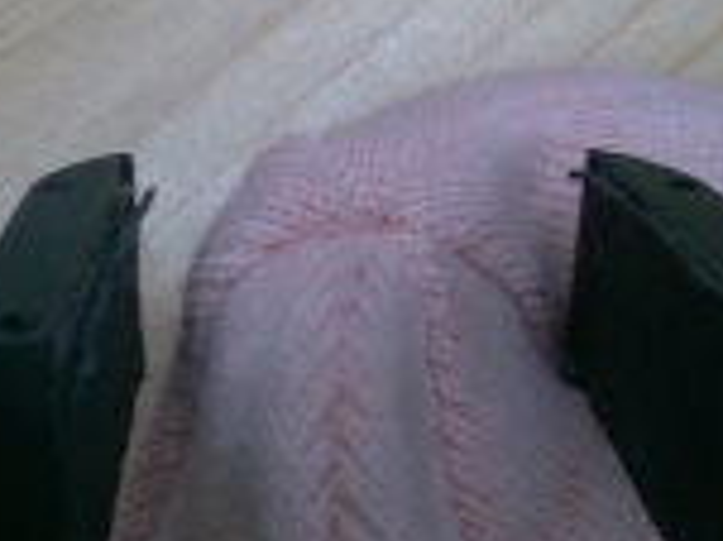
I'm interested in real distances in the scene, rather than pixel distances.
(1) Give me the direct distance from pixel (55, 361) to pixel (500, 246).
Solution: About 50 millimetres.
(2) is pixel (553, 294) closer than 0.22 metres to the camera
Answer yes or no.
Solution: Yes.
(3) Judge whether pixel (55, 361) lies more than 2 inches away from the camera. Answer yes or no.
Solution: Yes.
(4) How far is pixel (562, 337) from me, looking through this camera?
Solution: About 105 millimetres.
